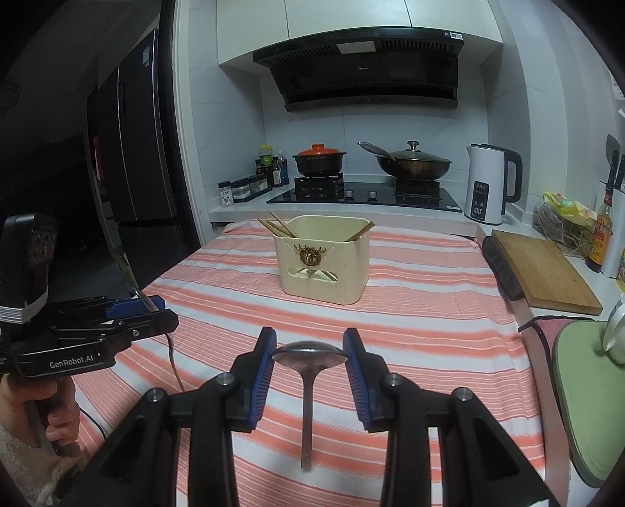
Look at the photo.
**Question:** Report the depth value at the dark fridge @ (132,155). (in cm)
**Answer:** 91.9

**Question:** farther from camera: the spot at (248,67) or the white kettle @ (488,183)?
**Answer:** spot at (248,67)

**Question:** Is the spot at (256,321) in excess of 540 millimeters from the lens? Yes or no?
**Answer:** no

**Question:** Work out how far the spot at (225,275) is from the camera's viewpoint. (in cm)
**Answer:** 56.7

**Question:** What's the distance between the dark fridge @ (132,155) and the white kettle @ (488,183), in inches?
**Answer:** 61.4

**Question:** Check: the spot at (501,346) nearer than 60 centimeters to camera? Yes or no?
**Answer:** yes

